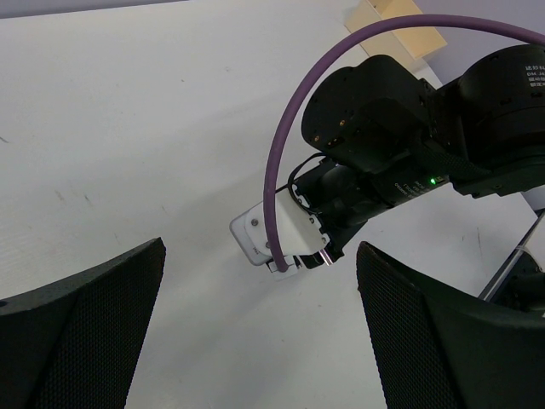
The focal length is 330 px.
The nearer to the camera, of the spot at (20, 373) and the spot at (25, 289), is the spot at (20, 373).
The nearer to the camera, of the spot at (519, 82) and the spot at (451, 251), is the spot at (519, 82).
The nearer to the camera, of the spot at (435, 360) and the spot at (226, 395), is the spot at (435, 360).
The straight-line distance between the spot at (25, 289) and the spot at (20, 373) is 336 mm.
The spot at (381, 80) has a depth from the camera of 192 mm.
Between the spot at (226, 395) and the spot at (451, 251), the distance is 462 mm.
